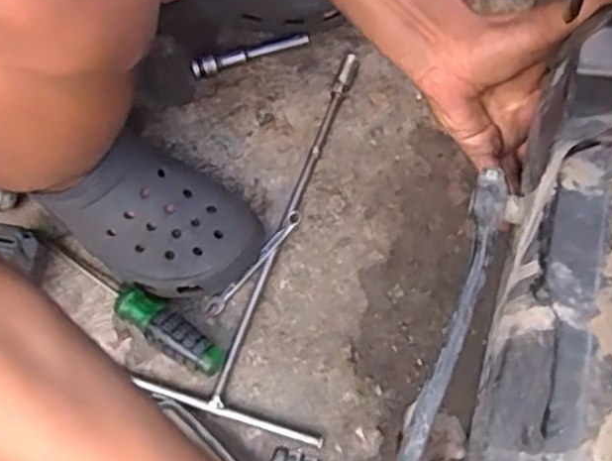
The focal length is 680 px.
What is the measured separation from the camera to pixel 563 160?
350 mm

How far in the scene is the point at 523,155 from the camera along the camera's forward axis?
1.585ft

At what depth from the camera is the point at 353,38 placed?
0.724 m

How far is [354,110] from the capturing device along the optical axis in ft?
2.288

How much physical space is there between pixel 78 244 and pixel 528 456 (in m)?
0.458

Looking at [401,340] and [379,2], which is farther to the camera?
[401,340]

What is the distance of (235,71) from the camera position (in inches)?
28.05

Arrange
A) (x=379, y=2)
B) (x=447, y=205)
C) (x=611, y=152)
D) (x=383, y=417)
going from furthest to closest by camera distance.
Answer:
1. (x=447, y=205)
2. (x=383, y=417)
3. (x=379, y=2)
4. (x=611, y=152)

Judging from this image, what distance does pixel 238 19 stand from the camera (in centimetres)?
70.8

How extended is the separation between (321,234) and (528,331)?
332 millimetres

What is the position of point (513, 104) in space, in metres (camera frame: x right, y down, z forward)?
(0.142, -0.086, 0.470)

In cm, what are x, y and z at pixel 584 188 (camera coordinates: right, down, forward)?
(13.7, -2.0, 33.8)

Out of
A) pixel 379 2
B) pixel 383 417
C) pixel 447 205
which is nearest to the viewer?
pixel 379 2

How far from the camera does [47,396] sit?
0.334 metres

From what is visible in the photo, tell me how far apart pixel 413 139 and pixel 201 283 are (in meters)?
0.261

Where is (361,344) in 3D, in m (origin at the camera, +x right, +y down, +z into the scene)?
(0.050, 0.101, 0.610)

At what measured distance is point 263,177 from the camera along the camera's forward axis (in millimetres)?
664

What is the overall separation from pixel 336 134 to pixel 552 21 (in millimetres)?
307

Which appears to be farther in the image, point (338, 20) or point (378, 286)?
point (338, 20)

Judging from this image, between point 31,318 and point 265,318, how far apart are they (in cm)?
28.7

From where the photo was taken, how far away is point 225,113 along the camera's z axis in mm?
694

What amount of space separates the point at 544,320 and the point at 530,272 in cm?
2.9

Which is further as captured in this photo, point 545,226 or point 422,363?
point 422,363
